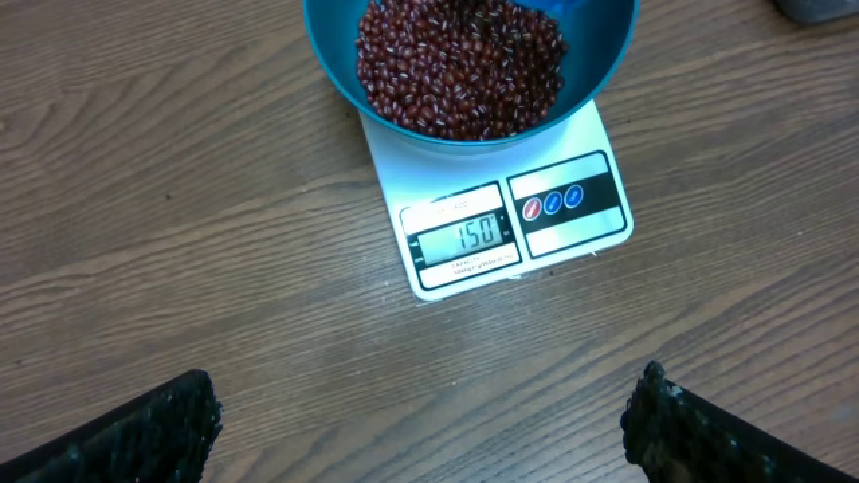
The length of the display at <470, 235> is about 51 millimeters.
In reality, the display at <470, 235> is 21 millimeters wide.
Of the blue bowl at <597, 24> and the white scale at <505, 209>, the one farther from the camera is the white scale.
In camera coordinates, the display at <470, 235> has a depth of 283 millimeters.
